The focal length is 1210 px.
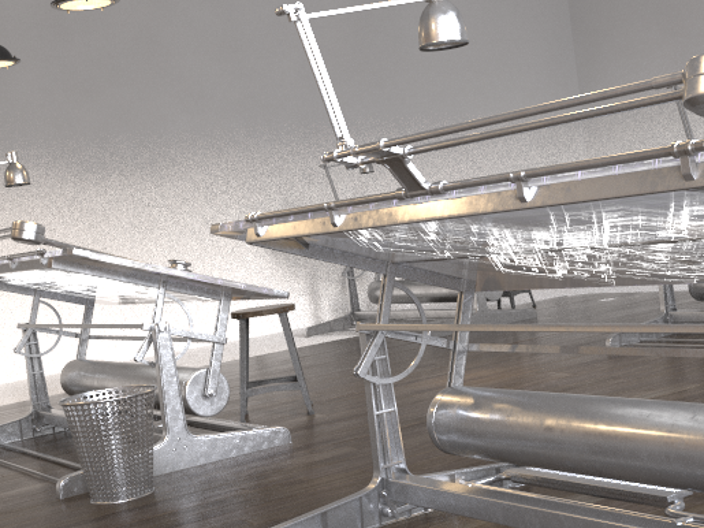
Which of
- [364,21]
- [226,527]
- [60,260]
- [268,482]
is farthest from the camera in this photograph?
[364,21]

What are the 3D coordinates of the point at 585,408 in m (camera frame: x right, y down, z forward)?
(0.57, 0.35, 2.91)

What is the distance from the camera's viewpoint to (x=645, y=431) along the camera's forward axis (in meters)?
2.71

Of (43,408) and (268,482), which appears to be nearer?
(268,482)

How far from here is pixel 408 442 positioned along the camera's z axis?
4.66 metres

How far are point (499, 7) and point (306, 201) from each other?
9.94 ft

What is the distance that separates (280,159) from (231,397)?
4.40 meters

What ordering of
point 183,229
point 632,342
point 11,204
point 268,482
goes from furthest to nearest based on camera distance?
point 183,229
point 11,204
point 632,342
point 268,482

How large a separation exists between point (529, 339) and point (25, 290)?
10.1 ft

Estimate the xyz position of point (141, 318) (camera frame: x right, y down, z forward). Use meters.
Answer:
(-1.73, 0.45, 10.03)

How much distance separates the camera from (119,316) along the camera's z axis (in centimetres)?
993

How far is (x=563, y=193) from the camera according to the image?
2.12 m

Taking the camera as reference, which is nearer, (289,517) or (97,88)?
(289,517)

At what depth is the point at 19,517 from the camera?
4261 millimetres

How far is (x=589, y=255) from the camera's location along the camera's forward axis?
9.29ft

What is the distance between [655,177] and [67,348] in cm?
827

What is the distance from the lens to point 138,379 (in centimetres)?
531

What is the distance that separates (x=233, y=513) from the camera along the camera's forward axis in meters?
3.86

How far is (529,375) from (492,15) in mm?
6869

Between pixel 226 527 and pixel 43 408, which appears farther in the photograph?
pixel 43 408

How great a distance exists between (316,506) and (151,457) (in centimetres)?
84

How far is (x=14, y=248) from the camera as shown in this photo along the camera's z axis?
9512mm

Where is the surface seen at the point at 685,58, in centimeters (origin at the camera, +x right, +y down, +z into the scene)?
(316, -195, 1138)
